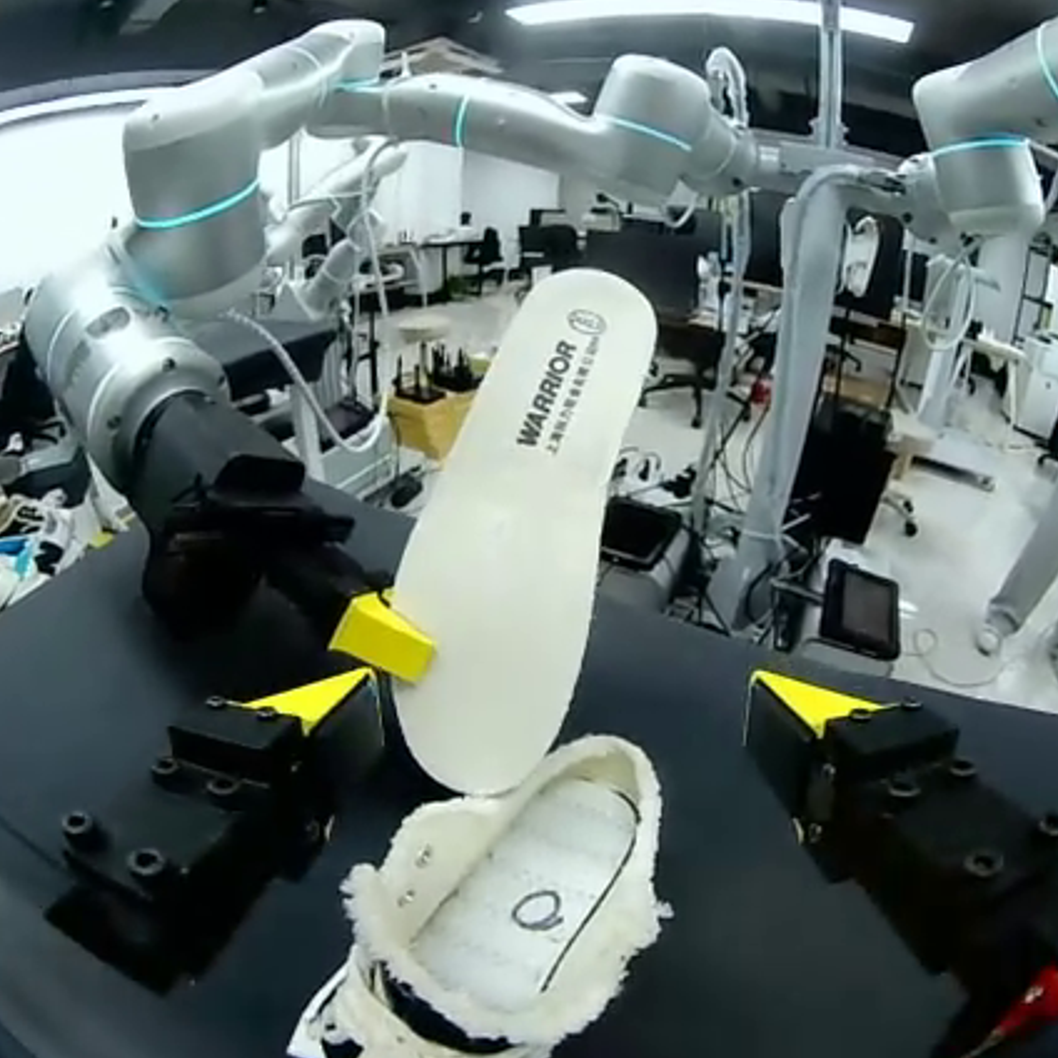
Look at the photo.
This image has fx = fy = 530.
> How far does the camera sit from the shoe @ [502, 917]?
7.3in.
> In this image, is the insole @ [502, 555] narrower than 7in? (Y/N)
Y.
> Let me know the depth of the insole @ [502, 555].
8.3in.
